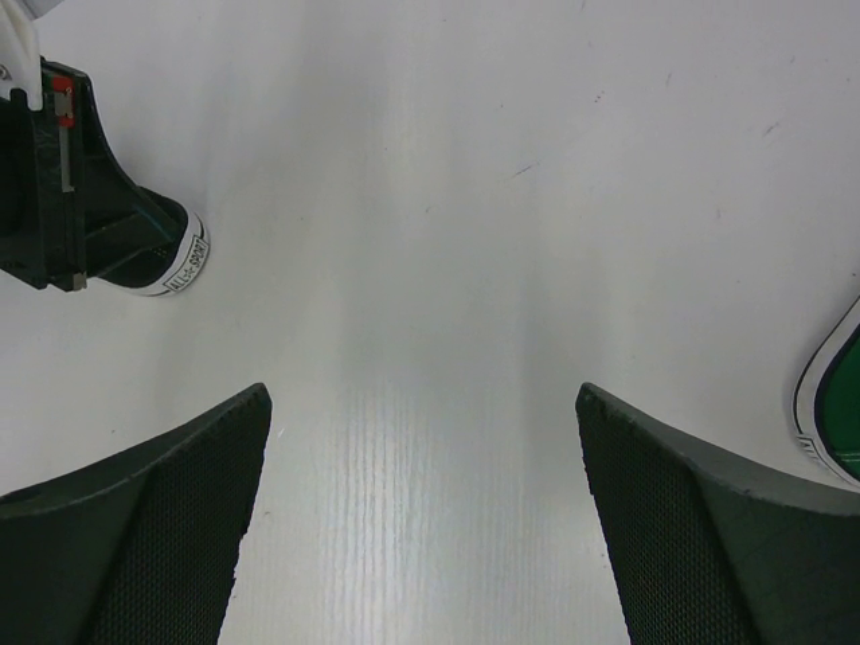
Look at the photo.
The distance from the fingertips to the outer green sneaker is 0.20 m.
